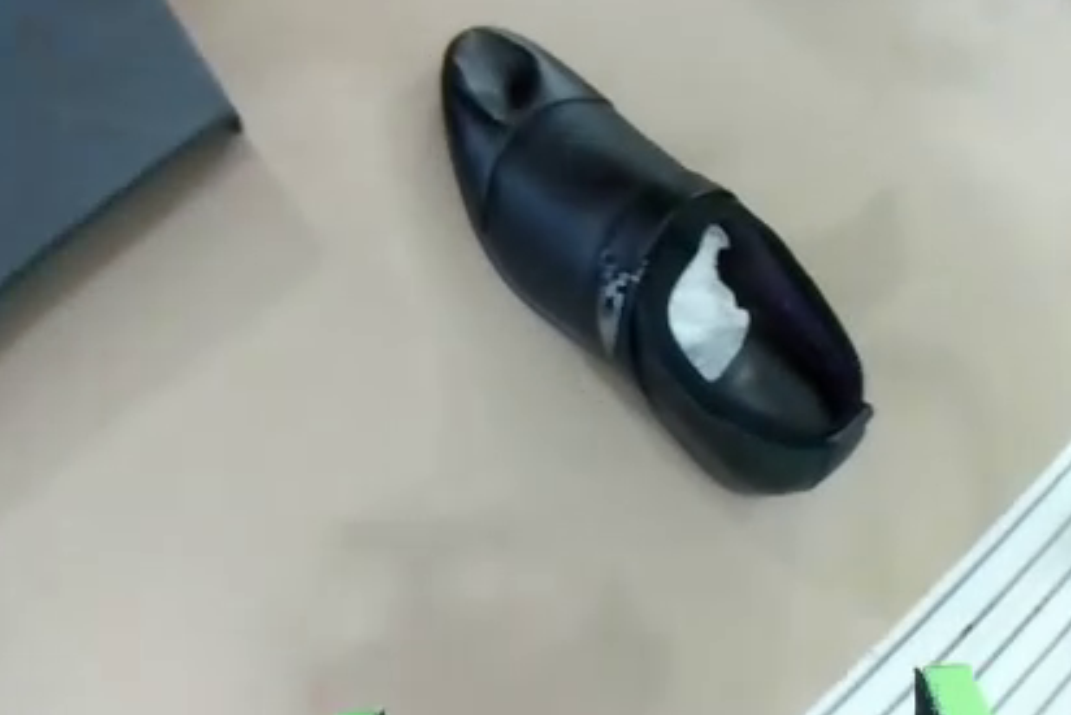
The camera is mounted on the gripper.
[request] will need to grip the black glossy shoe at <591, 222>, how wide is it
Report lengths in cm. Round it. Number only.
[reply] 9
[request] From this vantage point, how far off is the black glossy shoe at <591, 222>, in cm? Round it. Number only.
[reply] 40
